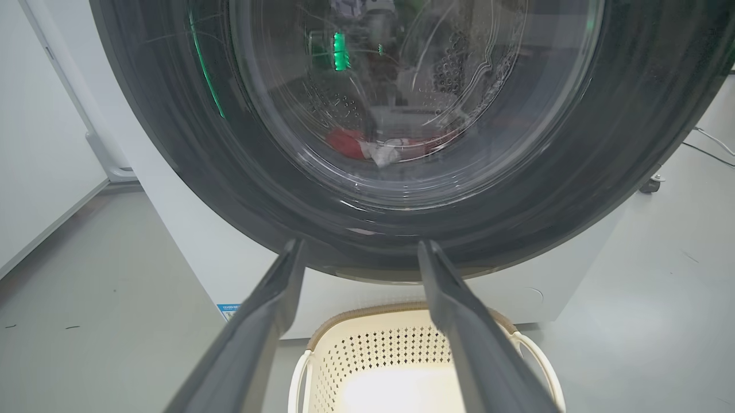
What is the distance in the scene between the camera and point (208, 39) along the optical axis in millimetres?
203

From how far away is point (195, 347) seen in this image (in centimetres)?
43.2

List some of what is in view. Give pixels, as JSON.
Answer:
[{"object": "washing machine door", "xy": [401, 69]}, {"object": "white washing machine", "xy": [189, 252]}, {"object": "white wall", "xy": [34, 143]}, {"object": "clothes", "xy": [345, 143]}]

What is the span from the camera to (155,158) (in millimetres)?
262

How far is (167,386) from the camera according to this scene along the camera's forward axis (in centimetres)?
38.5
